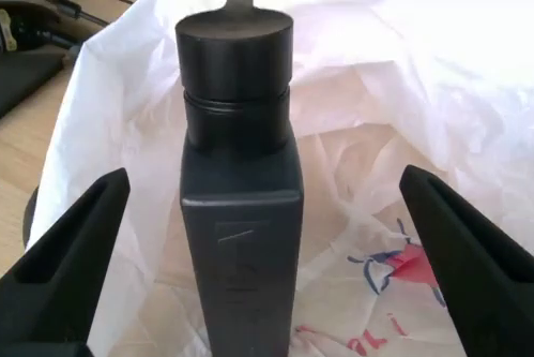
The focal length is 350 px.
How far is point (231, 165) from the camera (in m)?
0.106
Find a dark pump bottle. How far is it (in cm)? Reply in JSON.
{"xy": [241, 175], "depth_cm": 10.3}
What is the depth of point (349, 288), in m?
0.187
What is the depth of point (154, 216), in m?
0.185
